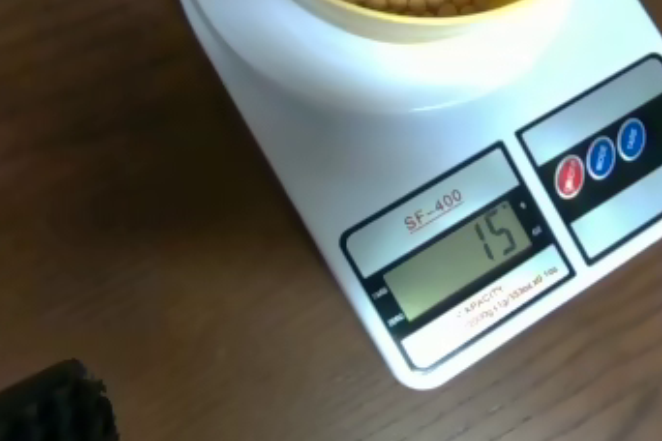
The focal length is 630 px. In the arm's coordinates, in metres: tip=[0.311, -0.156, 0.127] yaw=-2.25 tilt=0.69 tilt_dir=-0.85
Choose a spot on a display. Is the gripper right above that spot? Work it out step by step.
Display: pixel (467, 248)
Where the gripper would land: (358, 361)
Error right in the image: about 0.035 m
Error up in the image: about 0.039 m
Image right, in the arm's axes = (cos(yaw), sin(yaw)) = (cos(-2.25), sin(-2.25)) = (-0.628, -0.778)
Image up, in the arm's axes = (-sin(yaw), cos(yaw)) = (0.778, -0.628)
Move = error right * image right + error up * image up = 0.035 * (-0.628, -0.778) + 0.039 * (0.778, -0.628) = (0.008, -0.052) m
New position = tip + move = (0.311, -0.156) + (0.008, -0.052) = (0.319, -0.208) m
Distance to move = sqrt(0.008^2 + (-0.052)^2) = 0.053 m
Lined up (within 0.02 m)? 0.053 >= 0.02, so no
